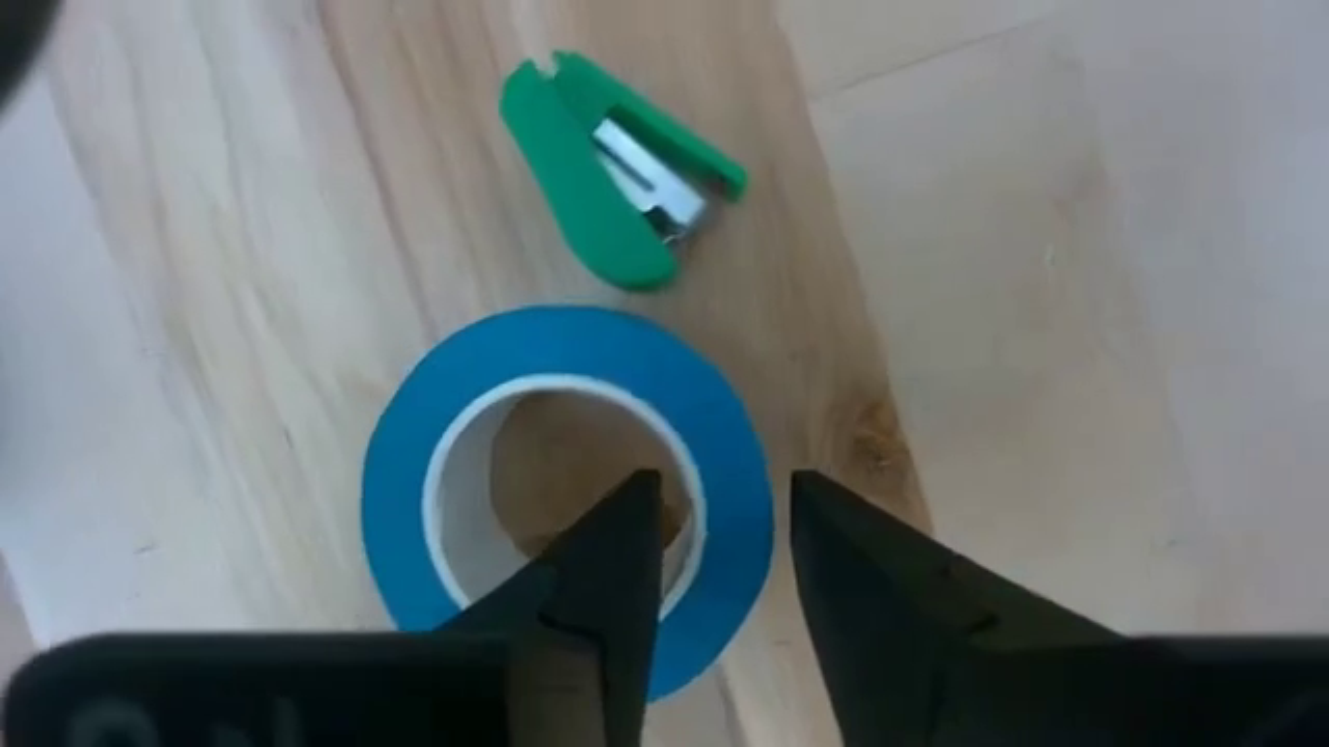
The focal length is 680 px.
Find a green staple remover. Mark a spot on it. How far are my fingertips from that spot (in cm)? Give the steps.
Where the fingertips would meet: at (731, 497), depth: about 11.0 cm
Green staple remover: at (615, 158), depth: about 10.3 cm
Forward = object depth - fingertip depth = 10.3 - 11.0 = -0.7 cm
Right of the fingertips: about -1.8 cm
Down from the fingertips: about -5.3 cm
Distance = sqrt(forward^2 + right^2 + down^2) = sqrt((-0.7)^2 + (-1.8)^2 + (-5.3)^2) = 5.6 cm
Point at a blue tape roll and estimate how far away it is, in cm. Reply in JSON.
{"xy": [543, 349], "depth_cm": 9.8}
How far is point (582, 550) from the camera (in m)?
0.075
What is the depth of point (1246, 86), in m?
0.109
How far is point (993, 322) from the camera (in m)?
0.115
